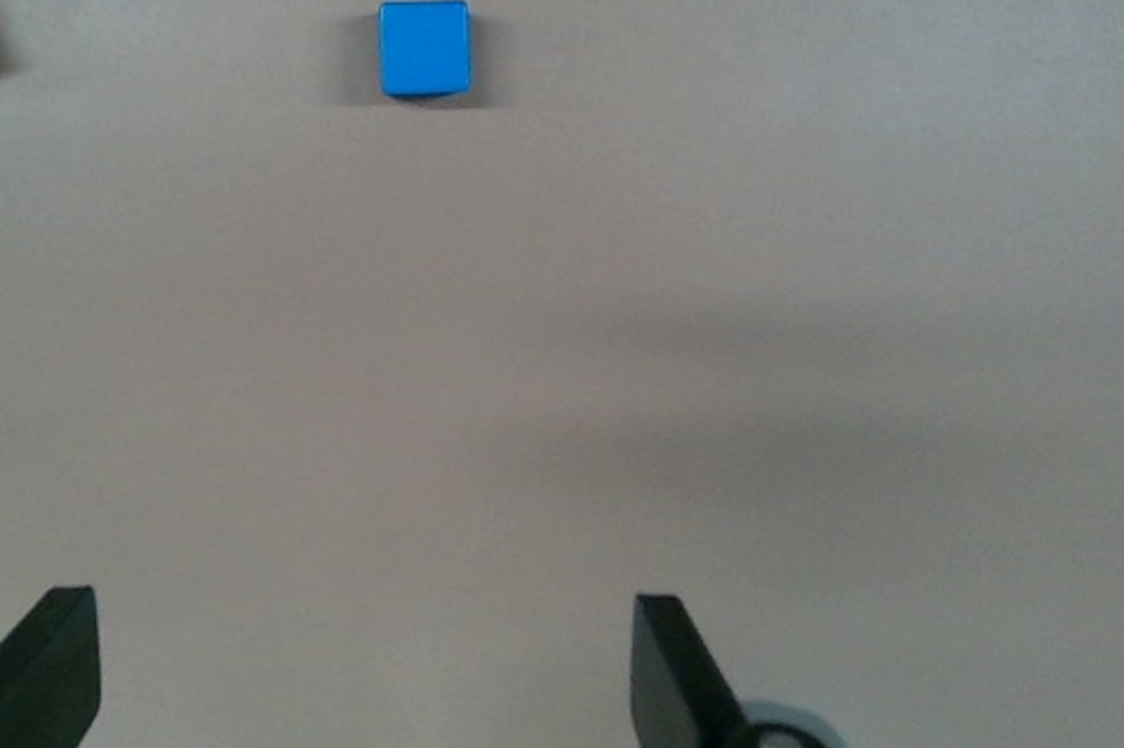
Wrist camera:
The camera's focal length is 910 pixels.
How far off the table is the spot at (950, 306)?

around 0.0cm

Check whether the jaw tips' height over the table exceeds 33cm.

yes

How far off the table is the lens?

around 56.6cm

